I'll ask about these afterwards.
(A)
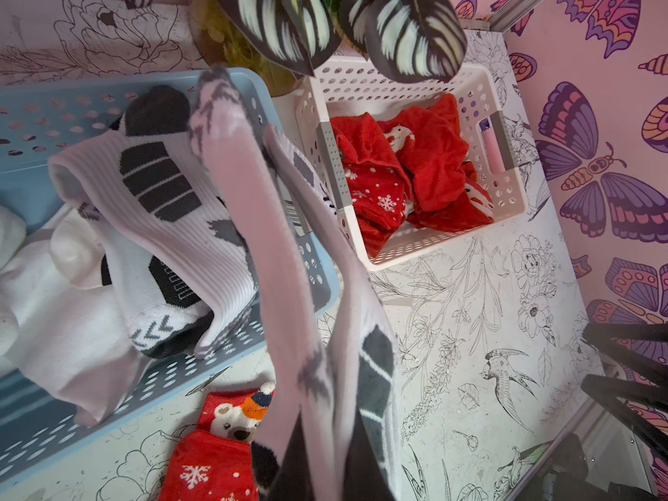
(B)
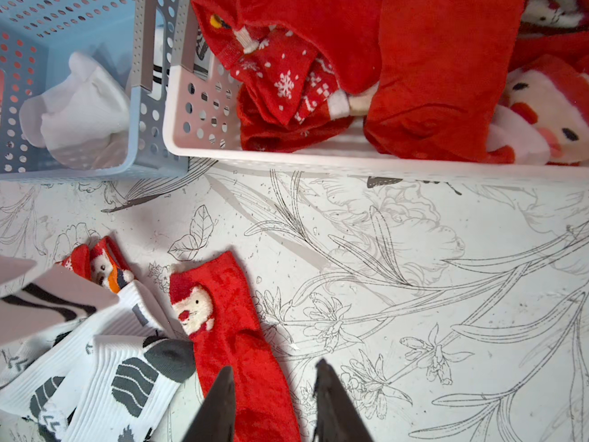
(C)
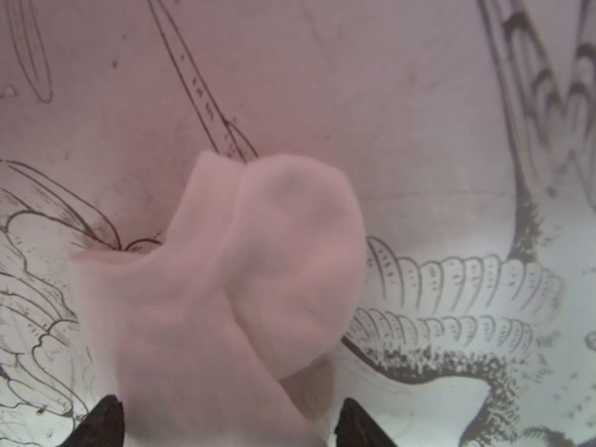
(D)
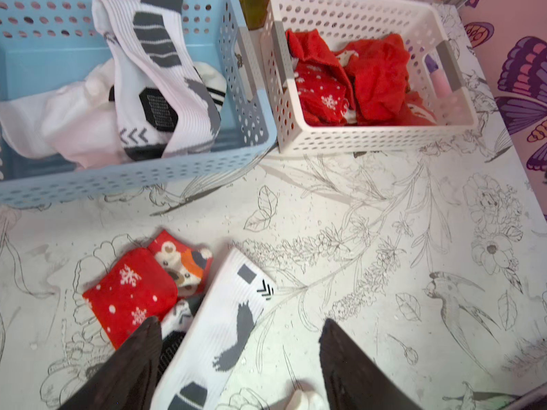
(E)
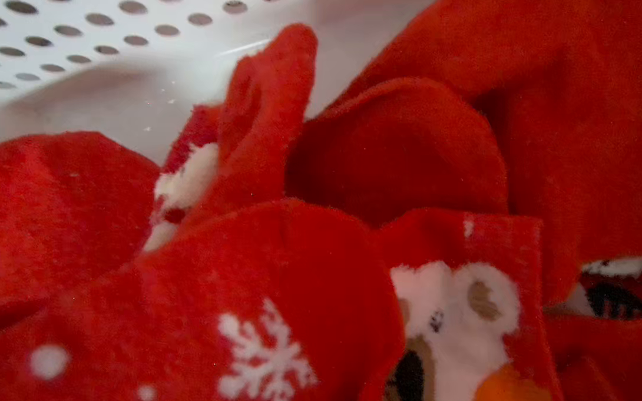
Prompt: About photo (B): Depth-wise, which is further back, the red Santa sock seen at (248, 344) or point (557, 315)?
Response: red Santa sock seen at (248, 344)

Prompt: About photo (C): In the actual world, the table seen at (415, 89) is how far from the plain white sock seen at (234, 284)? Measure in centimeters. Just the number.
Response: 5.7

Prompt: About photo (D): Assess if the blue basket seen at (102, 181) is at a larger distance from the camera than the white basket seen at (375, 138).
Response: no

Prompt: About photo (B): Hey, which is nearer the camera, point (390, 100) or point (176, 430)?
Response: point (390, 100)

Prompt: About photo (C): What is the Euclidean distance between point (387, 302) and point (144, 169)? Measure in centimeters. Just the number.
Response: 7.2

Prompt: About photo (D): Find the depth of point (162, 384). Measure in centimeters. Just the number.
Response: 19.3

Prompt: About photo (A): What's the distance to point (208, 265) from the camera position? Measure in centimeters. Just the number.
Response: 22.6

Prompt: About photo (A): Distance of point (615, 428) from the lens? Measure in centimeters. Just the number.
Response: 57.5

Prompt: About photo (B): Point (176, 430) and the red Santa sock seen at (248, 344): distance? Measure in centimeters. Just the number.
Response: 13.6

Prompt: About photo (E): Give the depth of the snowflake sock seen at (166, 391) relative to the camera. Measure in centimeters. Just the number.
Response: 6.5

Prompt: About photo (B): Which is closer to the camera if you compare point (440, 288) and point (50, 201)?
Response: point (440, 288)

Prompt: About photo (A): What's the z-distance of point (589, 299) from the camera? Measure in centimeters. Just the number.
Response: 61.4

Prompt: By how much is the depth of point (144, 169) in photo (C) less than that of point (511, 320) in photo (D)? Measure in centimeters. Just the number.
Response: 35.4

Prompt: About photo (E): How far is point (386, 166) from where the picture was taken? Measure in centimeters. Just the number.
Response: 9.8

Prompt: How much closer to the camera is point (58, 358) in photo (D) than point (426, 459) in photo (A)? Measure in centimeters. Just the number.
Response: 17.0

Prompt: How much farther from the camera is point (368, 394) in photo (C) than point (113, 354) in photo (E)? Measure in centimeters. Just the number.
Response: 4.2

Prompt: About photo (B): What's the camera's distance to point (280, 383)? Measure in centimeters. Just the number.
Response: 26.4

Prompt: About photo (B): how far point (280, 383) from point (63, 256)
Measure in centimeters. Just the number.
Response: 32.8

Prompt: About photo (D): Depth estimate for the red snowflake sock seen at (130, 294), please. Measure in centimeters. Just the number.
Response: 21.9

